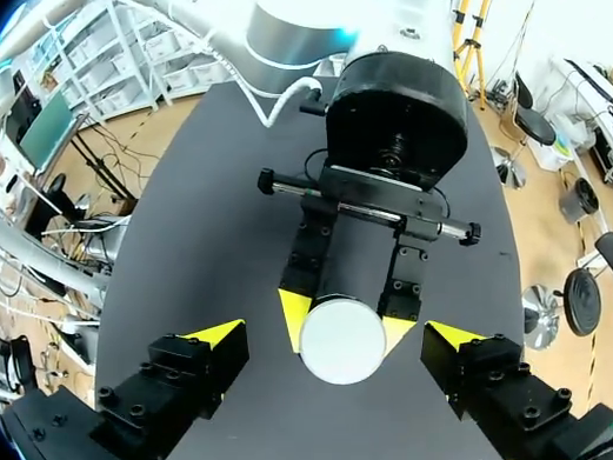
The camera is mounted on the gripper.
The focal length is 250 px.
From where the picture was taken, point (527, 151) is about 135 centimetres away.
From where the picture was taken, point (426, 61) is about 8 centimetres away.
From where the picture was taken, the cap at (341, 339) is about 10 centimetres away.
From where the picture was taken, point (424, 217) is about 13 centimetres away.
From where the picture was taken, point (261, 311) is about 30 centimetres away.
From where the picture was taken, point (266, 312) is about 30 centimetres away.
